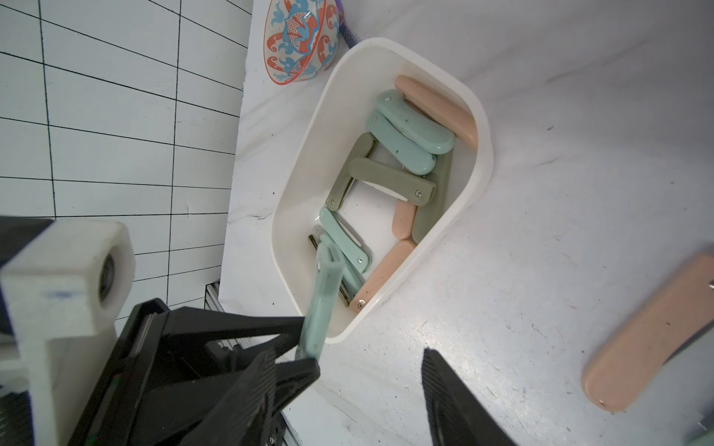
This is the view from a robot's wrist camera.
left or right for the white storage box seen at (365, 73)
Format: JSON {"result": "right"}
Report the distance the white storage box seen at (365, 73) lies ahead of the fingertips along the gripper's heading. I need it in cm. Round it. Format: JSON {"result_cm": 21}
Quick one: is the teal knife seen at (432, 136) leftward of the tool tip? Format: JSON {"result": false}
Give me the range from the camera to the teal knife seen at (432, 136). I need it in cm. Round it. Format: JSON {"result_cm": 21}
